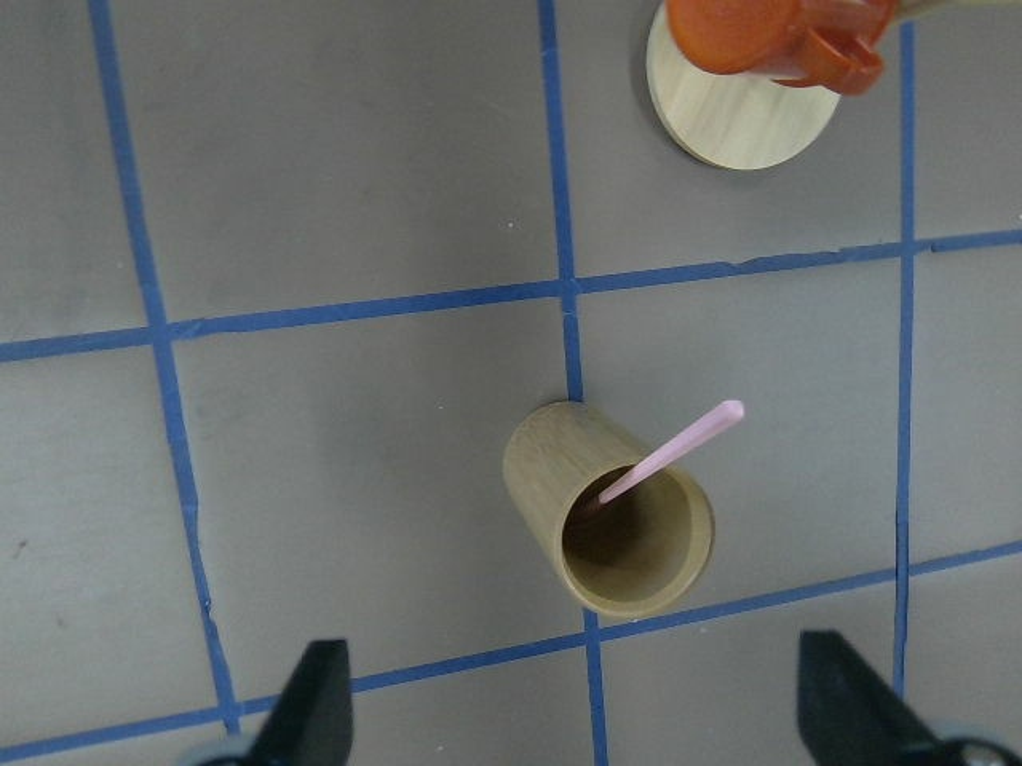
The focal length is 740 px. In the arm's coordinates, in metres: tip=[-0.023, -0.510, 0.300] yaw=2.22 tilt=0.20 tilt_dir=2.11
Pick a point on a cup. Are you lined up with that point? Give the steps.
Cup: pixel (629, 554)
Where the gripper would land: (436, 415)
Offset right in the picture ≈ 0.098 m
Offset up in the picture ≈ -0.072 m
Picture right, in the arm's axes = (cos(yaw), sin(yaw)) = (cos(2.22), sin(2.22)) = (-0.605, 0.797)
Picture up, in the arm's axes = (-sin(yaw), cos(yaw)) = (-0.797, -0.605)
Move = offset right * picture right + offset up * picture up = 0.098 * (-0.605, 0.797) + (-0.072) * (-0.797, -0.605) = (-0.002, 0.122) m
Target = tip + move = (-0.023, -0.510) + (-0.002, 0.122) = (-0.025, -0.388) m
Distance to move = sqrt((-0.002)^2 + 0.122^2) = 0.122 m
Lined up (within 0.02 m)? 0.122 >= 0.02, so no
